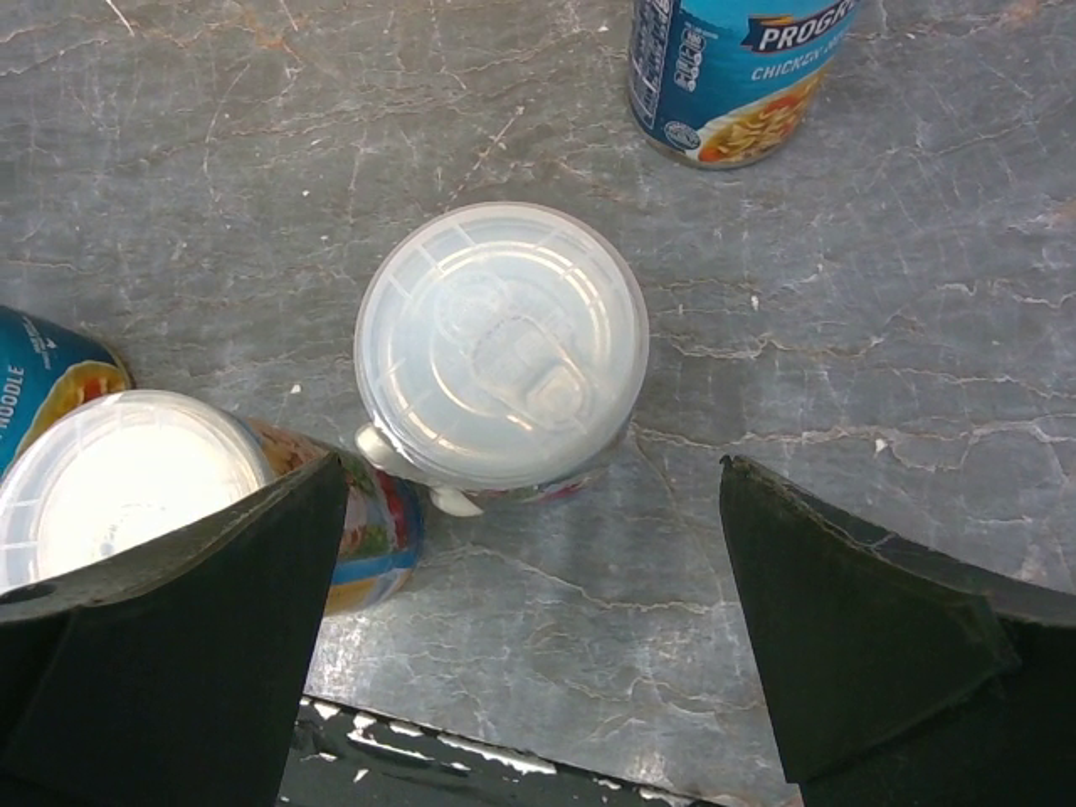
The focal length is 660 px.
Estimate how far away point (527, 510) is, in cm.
27.8
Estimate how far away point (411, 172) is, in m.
0.31
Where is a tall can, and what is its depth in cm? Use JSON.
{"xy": [727, 74], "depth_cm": 23.8}
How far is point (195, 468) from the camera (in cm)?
14.7
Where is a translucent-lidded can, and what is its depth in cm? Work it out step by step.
Position in the image: (501, 335)
Edges: (355, 358), (646, 358)
Size in pixels = 646 − 355 = 291 px
True size ≈ 6.5 cm
Depth = focal length × true size / size in pixels = 660 × 6.5 / 291 = 14.7 cm
